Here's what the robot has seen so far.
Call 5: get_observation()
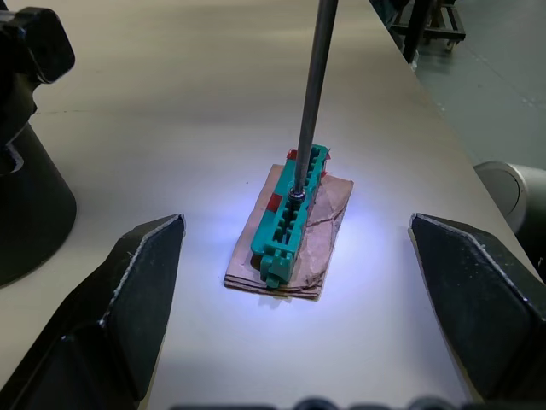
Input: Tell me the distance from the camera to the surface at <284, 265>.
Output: I'd say 0.085 m.
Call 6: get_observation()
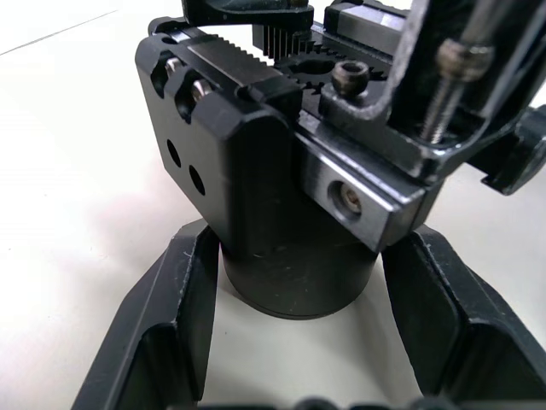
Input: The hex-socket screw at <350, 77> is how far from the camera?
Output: Roughly 0.056 m from the viewpoint.
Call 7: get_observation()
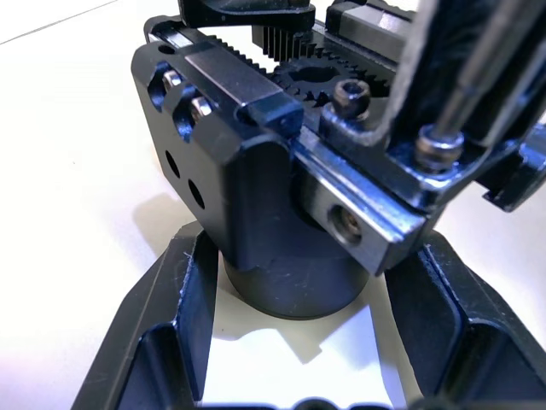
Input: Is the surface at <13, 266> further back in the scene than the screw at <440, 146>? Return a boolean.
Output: true
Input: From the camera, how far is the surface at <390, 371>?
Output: That's 0.089 m.
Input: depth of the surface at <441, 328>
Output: Somewhere near 0.065 m.
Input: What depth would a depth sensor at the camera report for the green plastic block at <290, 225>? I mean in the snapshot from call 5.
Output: Maybe 0.092 m.
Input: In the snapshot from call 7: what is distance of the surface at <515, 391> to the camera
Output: Its depth is about 0.057 m.
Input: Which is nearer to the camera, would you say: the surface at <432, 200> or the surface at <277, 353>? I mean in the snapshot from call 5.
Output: The surface at <277, 353> is nearer.
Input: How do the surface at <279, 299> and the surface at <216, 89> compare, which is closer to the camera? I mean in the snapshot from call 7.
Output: The surface at <216, 89> is nearer.
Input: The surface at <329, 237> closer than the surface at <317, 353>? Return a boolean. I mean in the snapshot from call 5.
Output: false
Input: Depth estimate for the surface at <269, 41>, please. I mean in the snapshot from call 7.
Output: Maybe 0.079 m.
